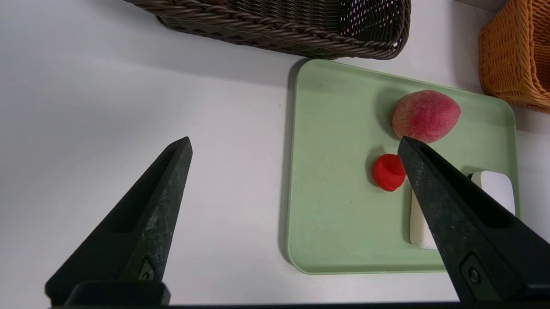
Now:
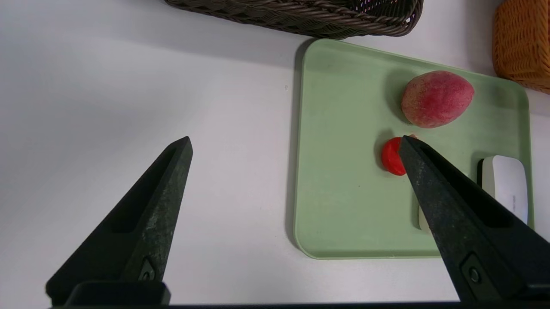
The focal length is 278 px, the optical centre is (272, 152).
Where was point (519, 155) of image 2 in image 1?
[507, 171]
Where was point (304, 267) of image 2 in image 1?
[297, 282]
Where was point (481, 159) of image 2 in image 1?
[470, 174]
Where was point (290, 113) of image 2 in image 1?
[283, 131]
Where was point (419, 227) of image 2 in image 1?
[410, 242]
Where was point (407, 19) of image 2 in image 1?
[394, 44]
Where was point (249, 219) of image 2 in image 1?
[243, 234]
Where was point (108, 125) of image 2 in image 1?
[106, 143]
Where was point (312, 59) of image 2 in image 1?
[305, 78]
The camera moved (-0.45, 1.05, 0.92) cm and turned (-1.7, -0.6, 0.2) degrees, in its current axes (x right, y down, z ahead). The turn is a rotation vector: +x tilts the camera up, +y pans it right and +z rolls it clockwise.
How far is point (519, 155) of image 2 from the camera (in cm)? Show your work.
In image 1: (507, 171)
Lens distortion: small
Corrected for the turn = (507, 171) rotated by (1.7, 0.6, -0.2) degrees = (512, 162)
Parallax in x = 512 - 519 = -7 px, too small to triangulate
Depth ≈ 42.7 cm
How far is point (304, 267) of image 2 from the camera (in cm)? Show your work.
In image 1: (297, 282)
Lens distortion: small
Corrected for the turn = (297, 282) rotated by (1.7, 0.6, -0.2) degrees = (300, 272)
Parallax in y = 272 - 267 = 5 px, too small to triangulate
Depth ≈ 32.5 cm
